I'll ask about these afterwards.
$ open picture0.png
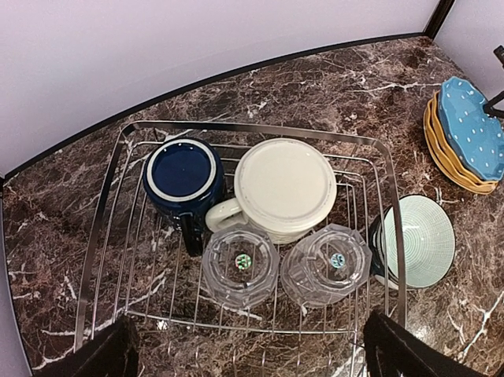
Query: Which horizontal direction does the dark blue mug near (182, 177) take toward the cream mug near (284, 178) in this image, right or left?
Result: right
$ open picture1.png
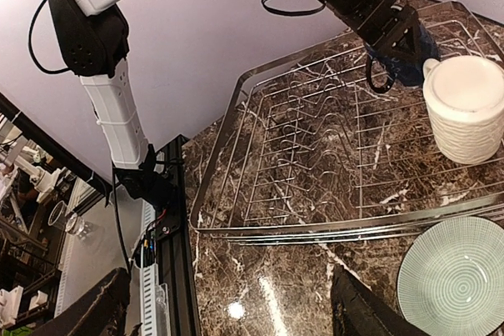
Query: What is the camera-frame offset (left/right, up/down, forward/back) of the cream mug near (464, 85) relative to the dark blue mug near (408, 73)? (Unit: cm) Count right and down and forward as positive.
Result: [+1, +3, -9]
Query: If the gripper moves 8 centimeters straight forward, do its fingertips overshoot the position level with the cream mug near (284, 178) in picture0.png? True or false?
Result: False.
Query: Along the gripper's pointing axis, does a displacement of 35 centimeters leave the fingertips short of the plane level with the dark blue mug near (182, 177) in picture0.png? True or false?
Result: False.
